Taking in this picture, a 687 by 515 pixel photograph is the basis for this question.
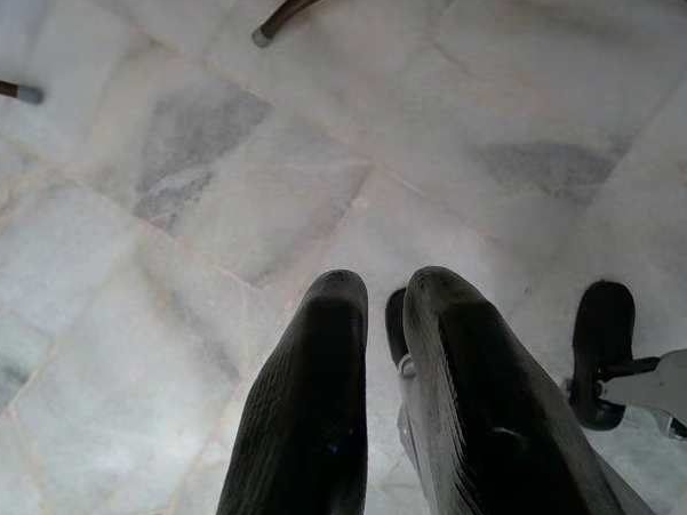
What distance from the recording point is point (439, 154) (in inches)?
26.08

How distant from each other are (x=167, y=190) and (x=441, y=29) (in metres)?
0.476

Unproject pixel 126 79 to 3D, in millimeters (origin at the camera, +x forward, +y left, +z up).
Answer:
(731, 343, 282)

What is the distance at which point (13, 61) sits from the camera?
2.505 ft

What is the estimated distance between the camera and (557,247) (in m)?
0.637

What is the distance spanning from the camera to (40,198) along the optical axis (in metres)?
0.739

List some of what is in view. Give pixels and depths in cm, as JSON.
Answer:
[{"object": "floor", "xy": [156, 151], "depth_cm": 71.7}]

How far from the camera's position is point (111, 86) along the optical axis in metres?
0.734

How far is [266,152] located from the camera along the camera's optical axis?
2.276 feet

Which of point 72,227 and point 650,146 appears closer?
point 650,146

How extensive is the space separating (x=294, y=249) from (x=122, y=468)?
0.418 m

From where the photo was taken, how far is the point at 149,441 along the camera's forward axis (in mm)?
696

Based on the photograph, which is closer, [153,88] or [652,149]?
[652,149]

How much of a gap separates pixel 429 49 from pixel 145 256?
0.525 meters

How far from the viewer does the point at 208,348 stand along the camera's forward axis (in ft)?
2.266

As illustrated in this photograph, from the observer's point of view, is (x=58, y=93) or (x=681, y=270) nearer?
(x=681, y=270)

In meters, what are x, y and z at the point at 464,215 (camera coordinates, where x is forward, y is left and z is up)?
(0.654, -0.172, 0.060)

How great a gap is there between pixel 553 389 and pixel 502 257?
0.611m
